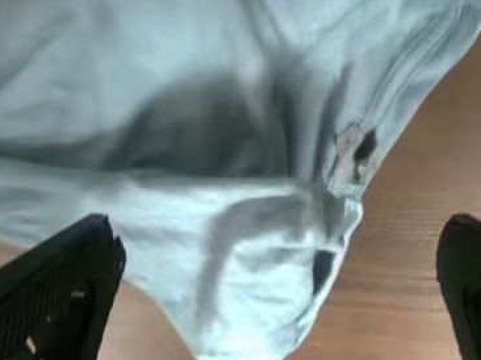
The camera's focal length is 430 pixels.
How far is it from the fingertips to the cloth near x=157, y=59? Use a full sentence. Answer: The gap between the jaw tips and the cloth near x=157, y=59 is about 18.3 cm.
